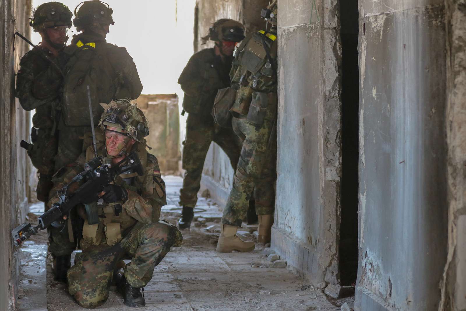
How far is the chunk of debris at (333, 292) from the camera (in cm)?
743.4
